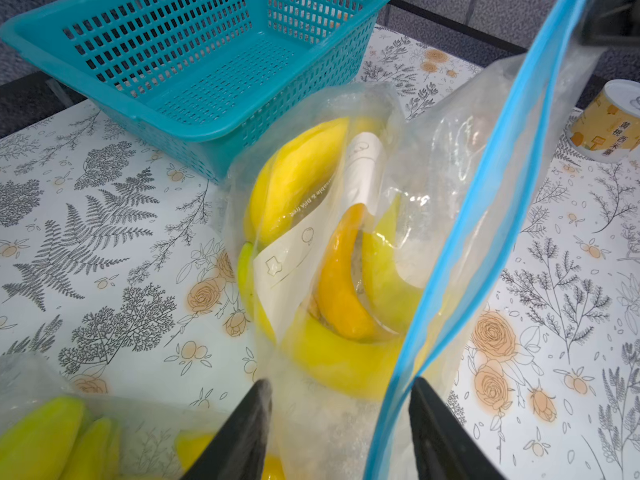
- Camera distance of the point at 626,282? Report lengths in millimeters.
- Its depth is about 249 millimeters.
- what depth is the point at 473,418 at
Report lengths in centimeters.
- Maybe 19.7 centimeters.
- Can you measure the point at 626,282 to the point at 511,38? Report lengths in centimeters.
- Roughly 42.4 centimeters.
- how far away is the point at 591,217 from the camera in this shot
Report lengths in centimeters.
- The camera is 28.8 centimeters from the point at 591,217.
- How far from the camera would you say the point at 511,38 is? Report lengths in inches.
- Around 17.8 inches.
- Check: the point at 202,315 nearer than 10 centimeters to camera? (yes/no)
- no
